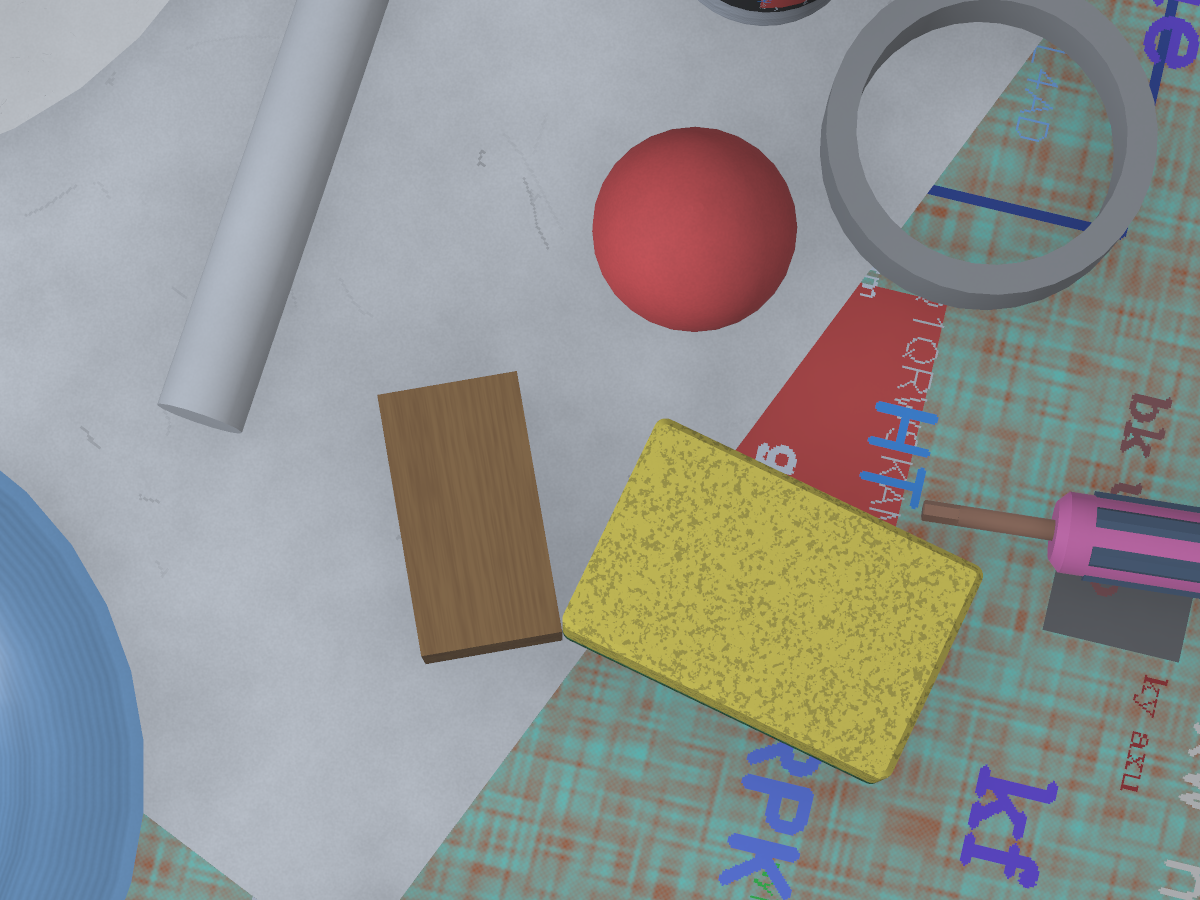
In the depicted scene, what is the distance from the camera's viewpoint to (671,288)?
0.91 metres

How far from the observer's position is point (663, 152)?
3.001ft

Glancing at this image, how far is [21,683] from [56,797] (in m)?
0.03

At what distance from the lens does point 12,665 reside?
93.3 centimetres

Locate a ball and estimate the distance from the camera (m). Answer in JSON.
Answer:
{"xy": [694, 229], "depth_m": 0.905}

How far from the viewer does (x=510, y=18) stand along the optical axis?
38.20 inches

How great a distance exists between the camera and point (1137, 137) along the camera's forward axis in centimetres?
94.3

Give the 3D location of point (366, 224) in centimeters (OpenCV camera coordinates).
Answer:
(-6.7, -6.4, 96.1)

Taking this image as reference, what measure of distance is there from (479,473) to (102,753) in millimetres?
129

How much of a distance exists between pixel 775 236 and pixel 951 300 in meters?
0.07

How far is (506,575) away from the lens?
91.9cm

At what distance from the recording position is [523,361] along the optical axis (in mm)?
956

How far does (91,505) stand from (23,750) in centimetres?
7.2

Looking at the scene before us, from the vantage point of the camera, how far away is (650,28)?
970 mm

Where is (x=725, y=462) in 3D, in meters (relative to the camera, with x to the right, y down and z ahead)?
(0.034, 0.003, 0.916)
